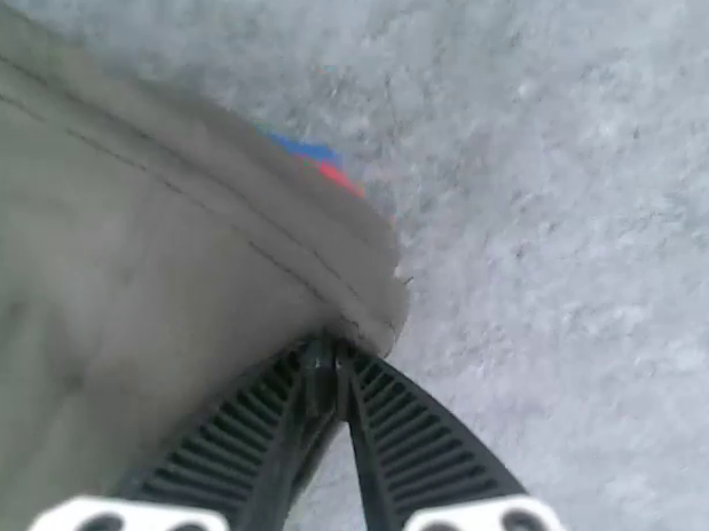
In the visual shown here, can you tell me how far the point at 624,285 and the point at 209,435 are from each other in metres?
0.187

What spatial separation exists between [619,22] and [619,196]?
0.221 ft

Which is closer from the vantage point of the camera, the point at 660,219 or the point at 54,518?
the point at 54,518

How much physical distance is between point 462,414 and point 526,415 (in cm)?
2.8

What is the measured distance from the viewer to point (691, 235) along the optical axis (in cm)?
22.2

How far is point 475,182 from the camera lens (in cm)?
19.8

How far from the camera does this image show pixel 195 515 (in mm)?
74

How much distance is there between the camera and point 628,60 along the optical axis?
0.671 feet

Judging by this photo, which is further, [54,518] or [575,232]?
[575,232]

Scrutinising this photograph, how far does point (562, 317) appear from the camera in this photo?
21.3 cm

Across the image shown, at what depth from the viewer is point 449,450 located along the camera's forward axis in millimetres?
93

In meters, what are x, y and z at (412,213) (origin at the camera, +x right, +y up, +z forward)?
(0.023, 0.020, 0.200)

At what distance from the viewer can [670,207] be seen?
218 mm

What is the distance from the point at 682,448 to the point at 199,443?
0.230 metres

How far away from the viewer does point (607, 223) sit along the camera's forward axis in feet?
0.697

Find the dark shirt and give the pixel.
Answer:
(131,255)

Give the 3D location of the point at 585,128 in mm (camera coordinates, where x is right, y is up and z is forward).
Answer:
(91, 54, 204)
